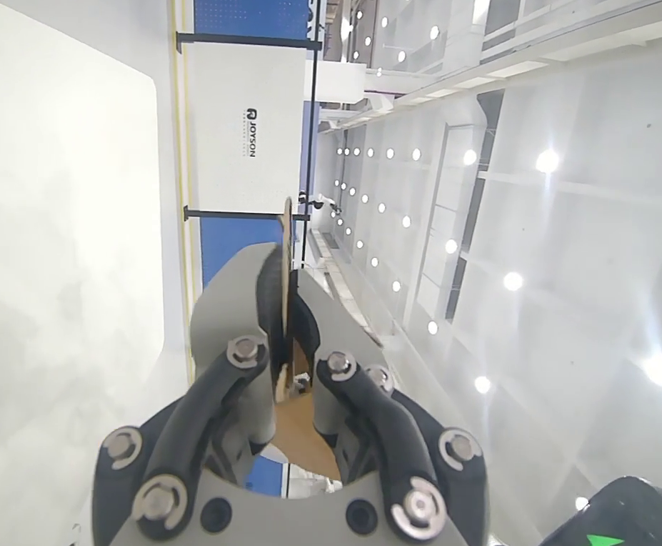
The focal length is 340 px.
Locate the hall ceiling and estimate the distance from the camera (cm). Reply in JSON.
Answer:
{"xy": [570, 248], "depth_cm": 441.8}

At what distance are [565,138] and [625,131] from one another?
0.69 metres

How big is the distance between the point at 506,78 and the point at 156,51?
5.02 metres

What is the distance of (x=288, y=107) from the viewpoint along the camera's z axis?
9.375 ft

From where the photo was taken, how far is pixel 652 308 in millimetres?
3589

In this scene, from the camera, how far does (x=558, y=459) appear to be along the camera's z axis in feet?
13.89

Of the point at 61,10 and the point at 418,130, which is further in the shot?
the point at 418,130

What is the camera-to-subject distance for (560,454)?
4.23 m

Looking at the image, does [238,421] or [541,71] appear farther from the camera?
[541,71]

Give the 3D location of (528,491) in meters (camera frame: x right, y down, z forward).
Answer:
(2.544, 2.794, 4.475)

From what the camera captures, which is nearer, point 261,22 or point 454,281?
point 261,22

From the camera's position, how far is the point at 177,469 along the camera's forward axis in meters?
0.06

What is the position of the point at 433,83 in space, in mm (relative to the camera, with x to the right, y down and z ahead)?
(1749, -3224, 5945)

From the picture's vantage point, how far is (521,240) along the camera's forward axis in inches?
197.47

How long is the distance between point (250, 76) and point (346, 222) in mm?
5612

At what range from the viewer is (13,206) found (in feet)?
0.91

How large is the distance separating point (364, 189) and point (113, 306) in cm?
793.4

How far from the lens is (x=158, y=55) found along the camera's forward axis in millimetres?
2173
